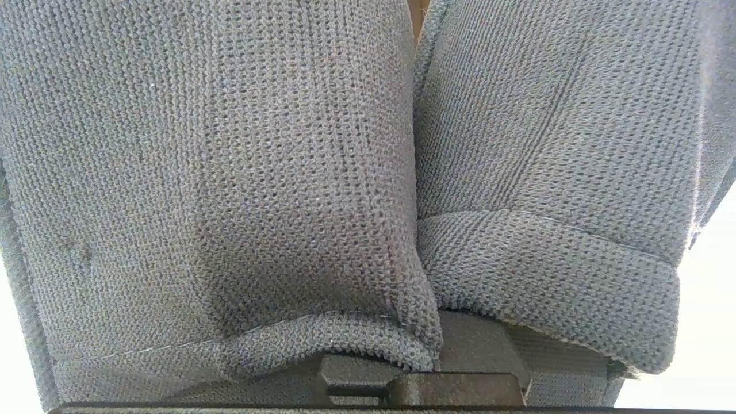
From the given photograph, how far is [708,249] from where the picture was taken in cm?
68.2
